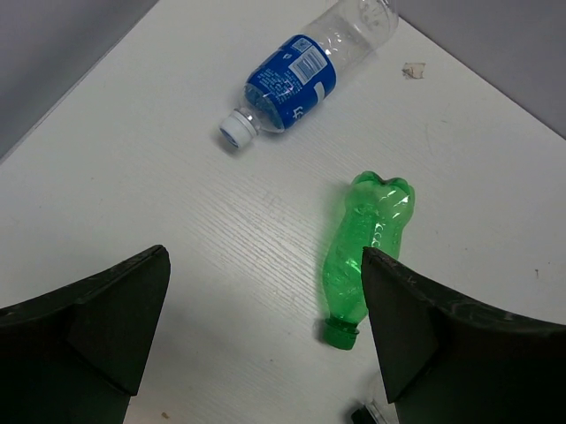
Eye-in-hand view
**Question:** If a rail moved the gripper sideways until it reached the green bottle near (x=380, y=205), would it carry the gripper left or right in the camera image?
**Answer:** Right.

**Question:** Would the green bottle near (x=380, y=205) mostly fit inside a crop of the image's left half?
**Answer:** No.

